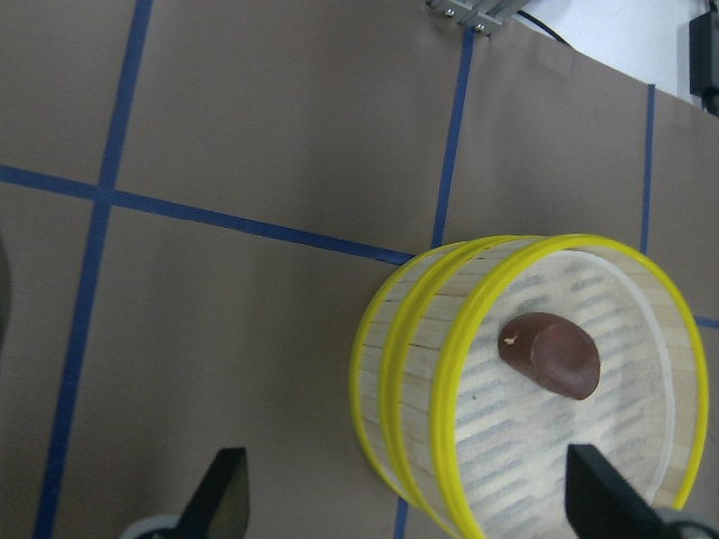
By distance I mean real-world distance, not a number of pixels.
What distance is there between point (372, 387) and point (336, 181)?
155 mm
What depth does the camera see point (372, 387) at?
353 mm
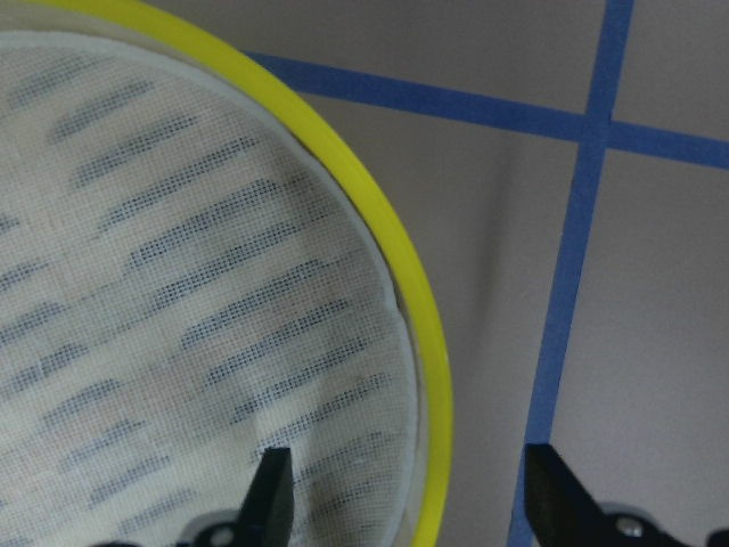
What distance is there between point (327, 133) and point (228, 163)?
37 mm
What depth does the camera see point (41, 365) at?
165 mm
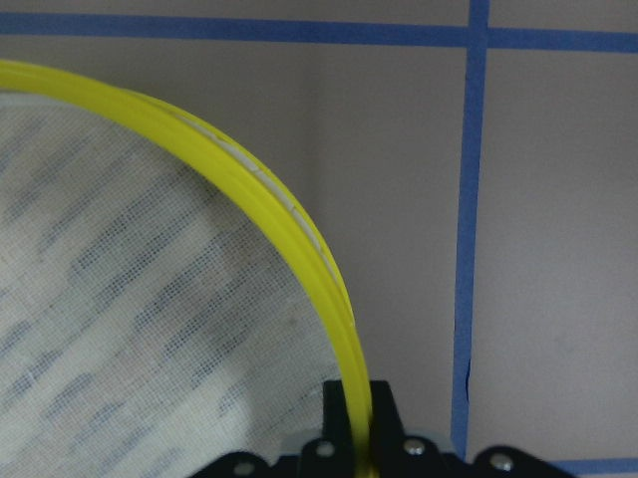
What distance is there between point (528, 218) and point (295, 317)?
140 mm
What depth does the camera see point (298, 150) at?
231 mm
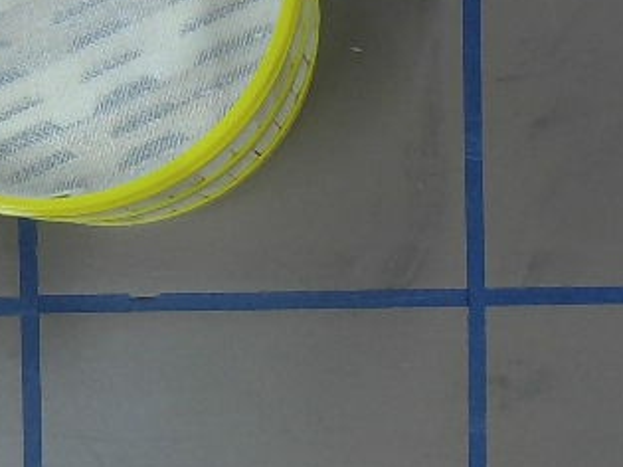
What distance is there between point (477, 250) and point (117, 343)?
204 mm
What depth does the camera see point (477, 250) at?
501 mm
